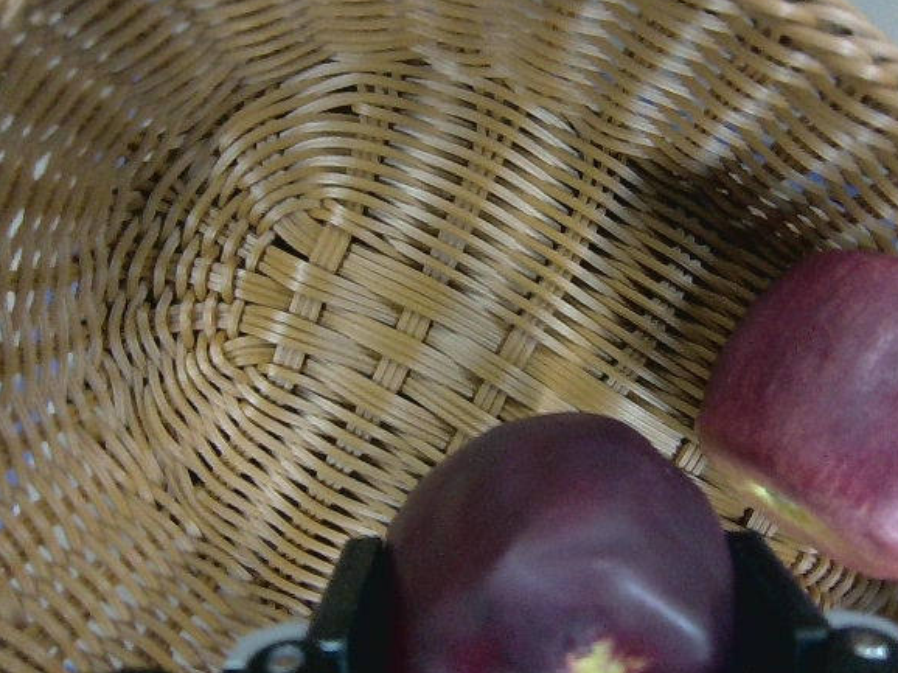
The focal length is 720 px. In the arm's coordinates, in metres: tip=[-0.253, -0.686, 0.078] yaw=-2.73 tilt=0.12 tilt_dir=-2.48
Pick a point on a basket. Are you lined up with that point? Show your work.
Basket: at (358, 199)
Spot straight below the gripper: (550, 564)
Offset right in the image: about -0.044 m
Offset up in the image: about 0.085 m
Image right, in the arm's axes = (cos(yaw), sin(yaw)) = (cos(-2.73), sin(-2.73)) = (-0.916, -0.400)
Image up, in the arm's axes = (-sin(yaw), cos(yaw)) = (0.400, -0.916)
Move = offset right * image right + offset up * image up = -0.044 * (-0.916, -0.400) + 0.085 * (0.400, -0.916) = (0.074, -0.060) m
Goal = tip + move = (-0.253, -0.686) + (0.074, -0.060) = (-0.179, -0.746) m
Distance to move = sqrt(0.074^2 + (-0.060)^2) = 0.095 m
Lined up (within 0.02 m)? 0.095 >= 0.02, so no
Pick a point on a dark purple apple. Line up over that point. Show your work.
Dark purple apple: at (844, 417)
Spot straight below the gripper: (550, 564)
Offset right in the image: about 0.070 m
Offset up in the image: about 0.028 m
Image right, in the arm's axes = (cos(yaw), sin(yaw)) = (cos(-2.73), sin(-2.73)) = (-0.916, -0.400)
Image up, in the arm's axes = (-sin(yaw), cos(yaw)) = (0.400, -0.916)
Move = offset right * image right + offset up * image up = 0.070 * (-0.916, -0.400) + 0.028 * (0.400, -0.916) = (-0.053, -0.054) m
Goal = tip + move = (-0.253, -0.686) + (-0.053, -0.054) = (-0.306, -0.740) m
Distance to move = sqrt((-0.053)^2 + (-0.054)^2) = 0.076 m
Lined up to begin with (within 0.02 m)? 0.076 >= 0.02, so no
